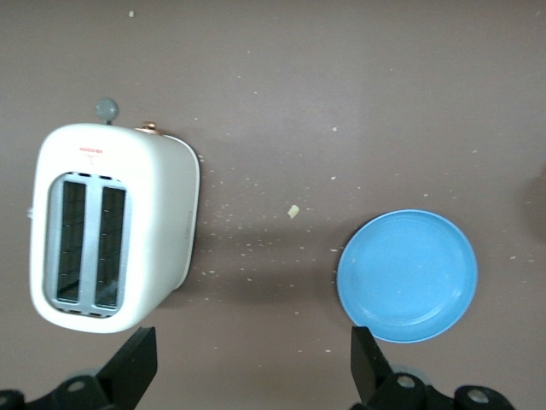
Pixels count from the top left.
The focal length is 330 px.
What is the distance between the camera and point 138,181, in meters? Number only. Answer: 0.326
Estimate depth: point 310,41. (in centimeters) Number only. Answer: 45.8
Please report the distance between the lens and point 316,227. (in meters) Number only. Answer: 0.490
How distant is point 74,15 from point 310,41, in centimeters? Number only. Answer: 33.4
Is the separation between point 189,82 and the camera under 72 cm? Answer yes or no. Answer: yes
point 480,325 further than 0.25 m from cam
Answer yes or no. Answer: yes
